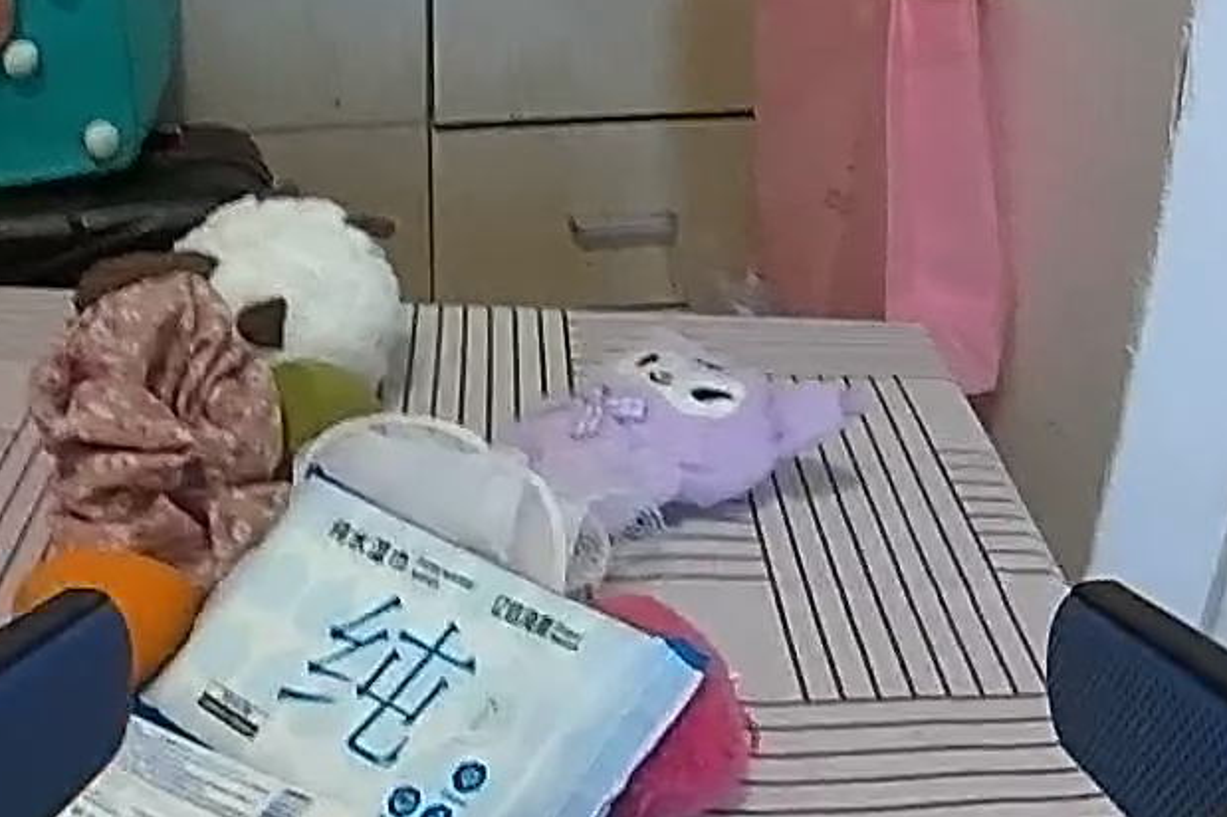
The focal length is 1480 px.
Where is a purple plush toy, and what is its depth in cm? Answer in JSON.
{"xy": [684, 429], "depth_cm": 46.3}
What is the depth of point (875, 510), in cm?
48.2
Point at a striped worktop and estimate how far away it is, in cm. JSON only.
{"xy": [863, 687], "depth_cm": 39.4}
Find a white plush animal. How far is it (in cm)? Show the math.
Position in the image: (308, 270)
Opposite edges: (227, 207), (397, 353)
Apparent span = sqrt((397 - 227)^2 + (353 - 207)^2) = 224 px
Actual span ≈ 7.9 cm
Depth = focal length * actual span / apparent span = 1480 * 7.9 / 224 = 52.2 cm
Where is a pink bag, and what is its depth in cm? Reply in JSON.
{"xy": [883, 151], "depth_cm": 89.5}
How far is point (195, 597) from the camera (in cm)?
38.9
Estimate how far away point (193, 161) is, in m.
1.15
